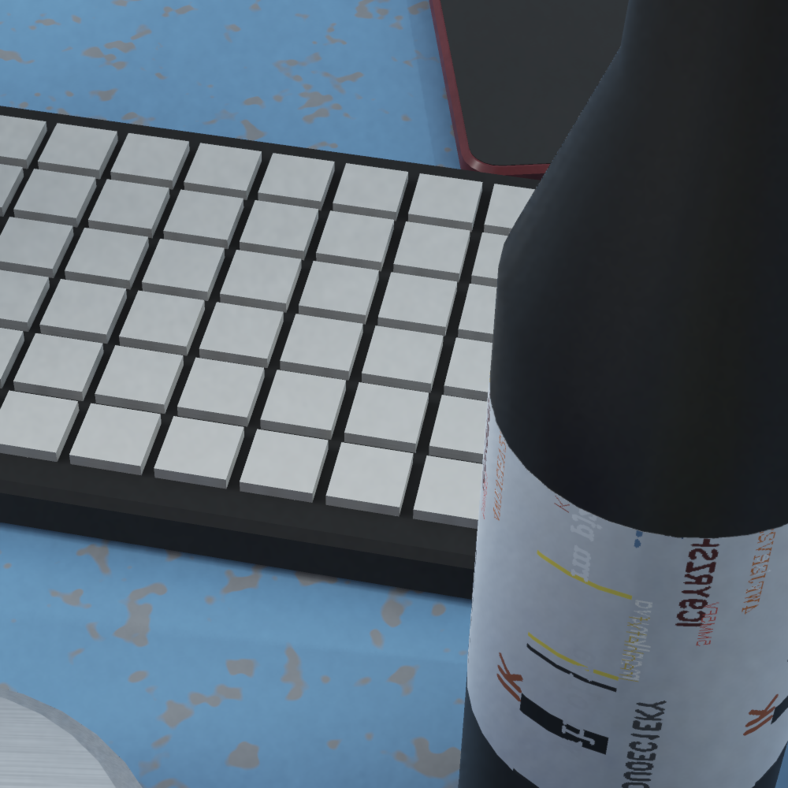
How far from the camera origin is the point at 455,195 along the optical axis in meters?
0.501

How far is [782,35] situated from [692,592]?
0.092 metres

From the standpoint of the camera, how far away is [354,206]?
498 mm

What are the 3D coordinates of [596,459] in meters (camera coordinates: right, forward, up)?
(0.029, 0.290, -0.009)

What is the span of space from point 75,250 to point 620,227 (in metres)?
0.238

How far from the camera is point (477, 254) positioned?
48.6 cm

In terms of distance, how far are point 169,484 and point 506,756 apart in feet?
0.377

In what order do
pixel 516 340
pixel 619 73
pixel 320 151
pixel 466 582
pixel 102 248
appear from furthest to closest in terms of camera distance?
pixel 320 151
pixel 102 248
pixel 466 582
pixel 516 340
pixel 619 73

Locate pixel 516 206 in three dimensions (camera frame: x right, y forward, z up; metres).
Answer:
(0.030, 0.499, 0.046)

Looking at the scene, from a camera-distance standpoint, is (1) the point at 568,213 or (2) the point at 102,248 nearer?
(1) the point at 568,213

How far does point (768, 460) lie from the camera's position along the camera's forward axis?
0.284m

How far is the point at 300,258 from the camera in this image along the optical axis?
0.487 m

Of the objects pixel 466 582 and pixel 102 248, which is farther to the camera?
pixel 102 248

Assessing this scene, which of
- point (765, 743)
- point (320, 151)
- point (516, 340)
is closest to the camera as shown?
point (516, 340)

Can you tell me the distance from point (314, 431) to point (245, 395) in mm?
18

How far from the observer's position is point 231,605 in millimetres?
430

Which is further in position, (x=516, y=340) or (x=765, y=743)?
(x=765, y=743)

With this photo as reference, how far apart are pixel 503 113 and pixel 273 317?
0.108 meters

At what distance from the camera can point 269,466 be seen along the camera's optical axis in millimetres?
436

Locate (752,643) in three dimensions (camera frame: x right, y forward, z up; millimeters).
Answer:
(56, 316, -39)

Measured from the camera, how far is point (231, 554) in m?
0.435

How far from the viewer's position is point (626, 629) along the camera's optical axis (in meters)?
0.312
